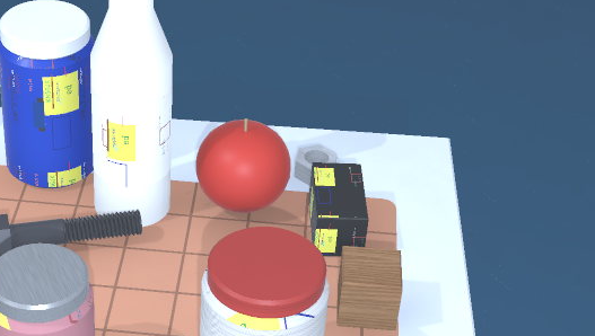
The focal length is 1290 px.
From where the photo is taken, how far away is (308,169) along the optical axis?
1049 mm

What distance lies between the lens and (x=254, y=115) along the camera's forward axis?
233.6 cm

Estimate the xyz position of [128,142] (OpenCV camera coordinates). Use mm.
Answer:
(-125, -19, 947)

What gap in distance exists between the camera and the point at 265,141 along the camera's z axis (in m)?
0.99

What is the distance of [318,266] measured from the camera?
0.81m

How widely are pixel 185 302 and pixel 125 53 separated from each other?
0.608 ft

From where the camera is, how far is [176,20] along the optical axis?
8.488 feet

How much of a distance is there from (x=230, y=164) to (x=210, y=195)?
36 mm

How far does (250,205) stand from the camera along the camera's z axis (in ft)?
3.26

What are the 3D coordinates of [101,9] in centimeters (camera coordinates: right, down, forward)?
(-39.8, -32.2, 260.2)

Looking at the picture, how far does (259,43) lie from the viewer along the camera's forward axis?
253.9 centimetres

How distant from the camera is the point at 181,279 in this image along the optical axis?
0.95 metres

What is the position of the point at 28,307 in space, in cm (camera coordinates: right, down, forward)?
(-16.4, 8.5, 78.1)

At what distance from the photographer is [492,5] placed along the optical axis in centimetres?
273.0
